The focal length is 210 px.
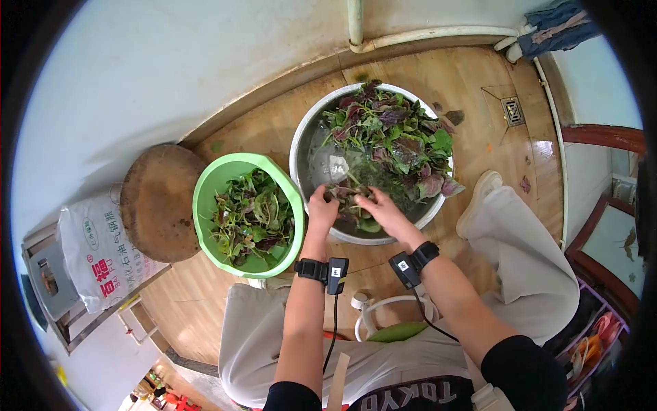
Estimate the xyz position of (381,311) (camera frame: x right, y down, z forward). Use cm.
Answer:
(16.9, 36.2, 66.6)

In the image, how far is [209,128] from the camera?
532mm

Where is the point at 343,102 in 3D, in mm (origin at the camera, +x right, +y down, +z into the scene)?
(23, -246, 445)

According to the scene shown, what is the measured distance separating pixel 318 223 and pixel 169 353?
1852 mm

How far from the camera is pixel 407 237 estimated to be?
1.268 feet

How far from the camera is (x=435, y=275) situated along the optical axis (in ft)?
1.10

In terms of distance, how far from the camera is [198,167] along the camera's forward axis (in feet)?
1.76

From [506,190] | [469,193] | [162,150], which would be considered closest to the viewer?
[506,190]

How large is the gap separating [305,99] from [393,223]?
0.41 meters

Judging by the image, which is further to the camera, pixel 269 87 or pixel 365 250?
pixel 365 250

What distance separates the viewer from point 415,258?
1.175ft

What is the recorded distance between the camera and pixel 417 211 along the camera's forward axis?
0.56 m

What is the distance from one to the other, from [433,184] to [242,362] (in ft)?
1.78

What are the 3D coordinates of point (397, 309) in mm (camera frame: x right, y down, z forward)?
(225, 349, 653)

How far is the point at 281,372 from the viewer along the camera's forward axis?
0.24 m

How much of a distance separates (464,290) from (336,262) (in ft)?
0.78

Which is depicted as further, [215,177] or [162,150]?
[215,177]

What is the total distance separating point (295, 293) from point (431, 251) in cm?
25.6

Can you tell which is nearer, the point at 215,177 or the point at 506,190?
the point at 506,190

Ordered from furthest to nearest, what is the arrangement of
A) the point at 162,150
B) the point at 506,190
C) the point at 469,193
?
the point at 469,193 > the point at 162,150 > the point at 506,190

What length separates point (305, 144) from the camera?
49.2 centimetres

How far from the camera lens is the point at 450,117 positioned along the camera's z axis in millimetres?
494

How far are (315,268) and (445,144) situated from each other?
0.39 metres
